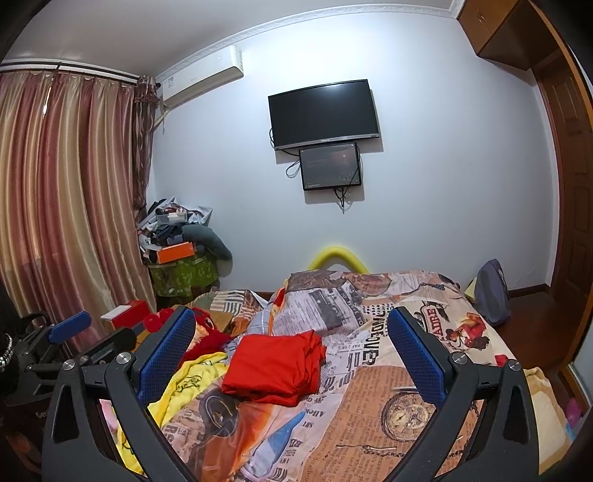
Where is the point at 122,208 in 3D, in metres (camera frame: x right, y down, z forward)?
(-1.364, -0.300, 1.482)

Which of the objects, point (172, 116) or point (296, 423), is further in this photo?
point (172, 116)

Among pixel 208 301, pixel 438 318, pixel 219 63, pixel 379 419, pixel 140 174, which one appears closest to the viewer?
pixel 379 419

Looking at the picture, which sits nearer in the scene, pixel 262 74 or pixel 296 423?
pixel 296 423

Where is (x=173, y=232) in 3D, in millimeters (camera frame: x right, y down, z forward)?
(-848, -98, 1522)

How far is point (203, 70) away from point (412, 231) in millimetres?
2097

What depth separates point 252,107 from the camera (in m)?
1.532

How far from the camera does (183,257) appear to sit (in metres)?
1.513

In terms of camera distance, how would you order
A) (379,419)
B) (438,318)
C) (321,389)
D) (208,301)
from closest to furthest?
(379,419), (321,389), (438,318), (208,301)

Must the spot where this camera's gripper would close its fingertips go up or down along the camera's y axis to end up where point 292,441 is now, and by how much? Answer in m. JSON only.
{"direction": "down", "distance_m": 0.307}

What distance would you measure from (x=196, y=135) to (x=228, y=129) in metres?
0.342

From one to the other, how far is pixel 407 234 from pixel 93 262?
2276mm

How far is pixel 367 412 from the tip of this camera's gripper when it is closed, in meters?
0.379

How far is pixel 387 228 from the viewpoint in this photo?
4.830 ft

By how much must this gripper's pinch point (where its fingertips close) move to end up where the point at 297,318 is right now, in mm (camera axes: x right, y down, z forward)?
(26, 200, 588)

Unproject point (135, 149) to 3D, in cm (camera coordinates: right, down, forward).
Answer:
(-143.9, -89.2, 163.6)

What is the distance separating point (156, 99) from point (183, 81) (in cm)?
45.7

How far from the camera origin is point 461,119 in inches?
43.15

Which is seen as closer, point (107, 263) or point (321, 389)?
point (321, 389)

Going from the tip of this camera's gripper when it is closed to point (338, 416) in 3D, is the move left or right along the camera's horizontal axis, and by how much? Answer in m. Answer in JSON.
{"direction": "right", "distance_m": 0.093}

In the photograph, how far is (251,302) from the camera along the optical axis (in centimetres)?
115.5

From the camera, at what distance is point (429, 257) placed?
1419 mm

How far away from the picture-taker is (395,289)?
80.0cm

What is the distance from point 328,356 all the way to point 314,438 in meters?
0.283

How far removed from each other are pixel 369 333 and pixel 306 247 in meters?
1.079

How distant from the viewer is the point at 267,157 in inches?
63.20

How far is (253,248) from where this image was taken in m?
1.813
